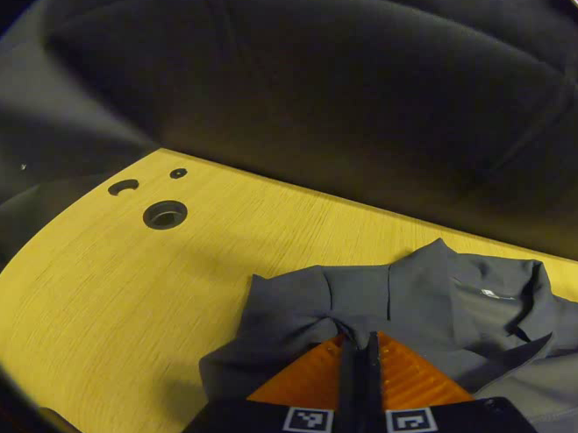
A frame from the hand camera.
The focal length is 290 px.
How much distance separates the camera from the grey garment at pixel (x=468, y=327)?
About 7.6 inches
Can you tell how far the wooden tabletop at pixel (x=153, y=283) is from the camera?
About 9.0 inches
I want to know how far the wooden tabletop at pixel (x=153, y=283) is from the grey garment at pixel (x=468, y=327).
About 11.3 inches
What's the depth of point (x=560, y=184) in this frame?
About 7.1 inches
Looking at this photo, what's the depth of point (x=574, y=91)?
About 4.4 inches
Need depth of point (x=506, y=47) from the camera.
About 4.8 inches
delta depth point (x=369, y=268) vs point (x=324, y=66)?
About 2.1 inches
